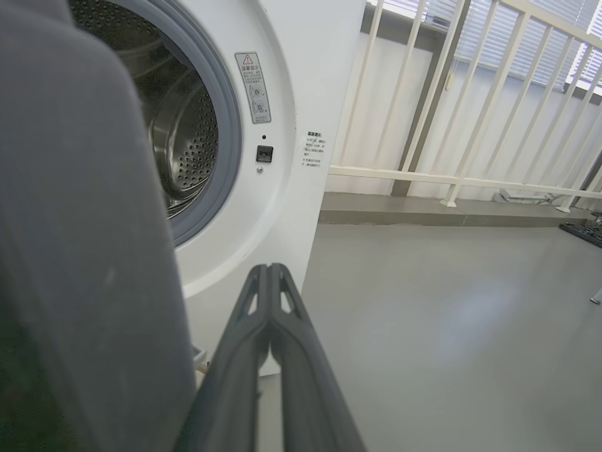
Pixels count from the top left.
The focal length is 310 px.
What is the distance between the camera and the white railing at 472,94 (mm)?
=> approx. 1536 millimetres
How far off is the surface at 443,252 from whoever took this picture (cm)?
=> approx. 138.6 centimetres
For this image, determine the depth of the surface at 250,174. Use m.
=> approx. 0.418 metres
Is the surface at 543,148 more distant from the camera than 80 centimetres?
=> yes
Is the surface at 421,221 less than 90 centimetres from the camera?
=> no
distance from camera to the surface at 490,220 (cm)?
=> approx. 176.8 centimetres
